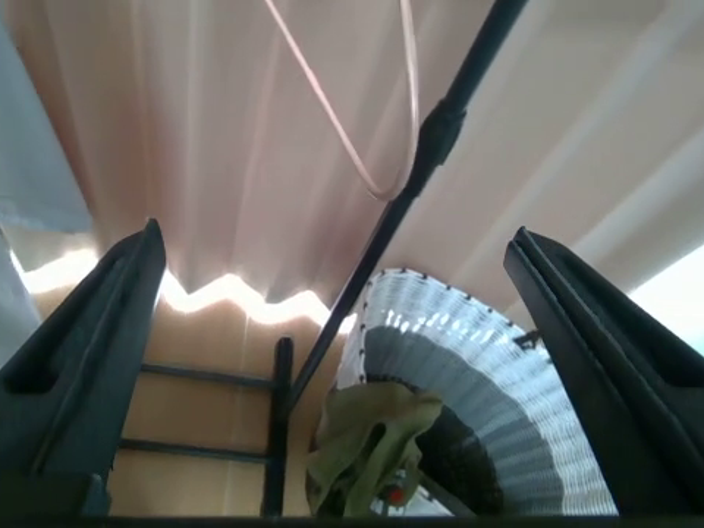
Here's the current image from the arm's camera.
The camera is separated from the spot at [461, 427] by 37 inches.
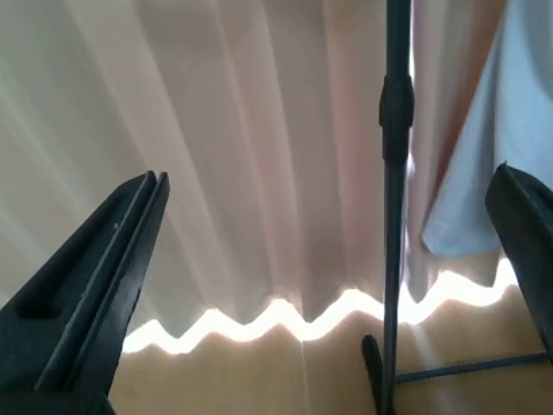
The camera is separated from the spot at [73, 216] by 34 inches.
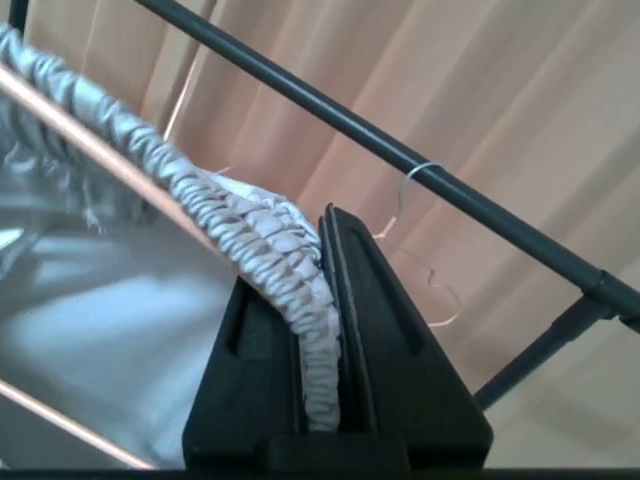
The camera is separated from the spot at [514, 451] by 33 inches.
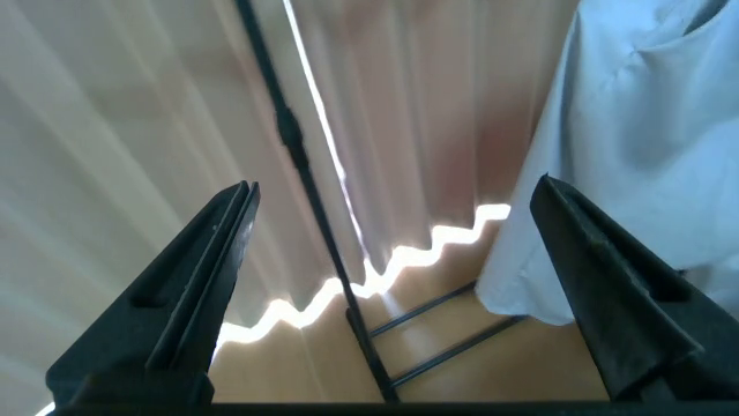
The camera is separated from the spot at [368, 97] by 34 inches.
